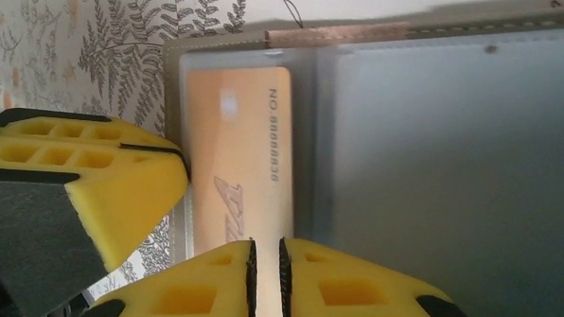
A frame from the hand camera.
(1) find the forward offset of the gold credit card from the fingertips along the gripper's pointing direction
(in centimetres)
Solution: 3.3 cm in the pointing direction.
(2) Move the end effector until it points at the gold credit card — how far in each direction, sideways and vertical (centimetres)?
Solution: Correction is 0.9 cm to the left and 2.6 cm up.
